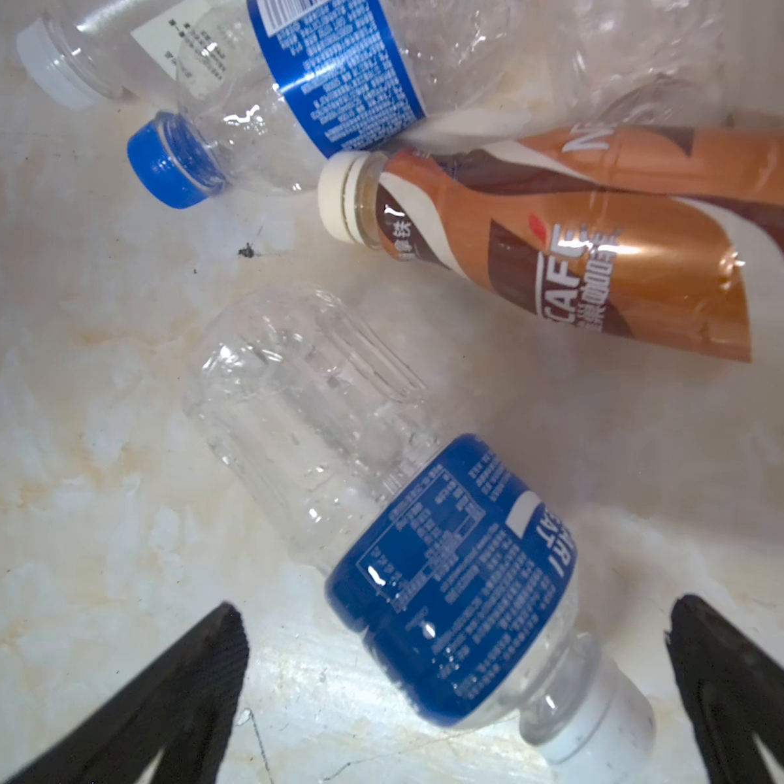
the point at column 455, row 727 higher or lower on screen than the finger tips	lower
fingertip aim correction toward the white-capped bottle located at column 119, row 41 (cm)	left 12 and up 12
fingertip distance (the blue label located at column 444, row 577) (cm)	1
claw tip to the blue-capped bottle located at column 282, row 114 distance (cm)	16
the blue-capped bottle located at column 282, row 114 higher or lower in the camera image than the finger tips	higher
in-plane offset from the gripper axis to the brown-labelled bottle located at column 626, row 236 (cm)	right 5 and up 7
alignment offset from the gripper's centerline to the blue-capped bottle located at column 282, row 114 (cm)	left 6 and up 9
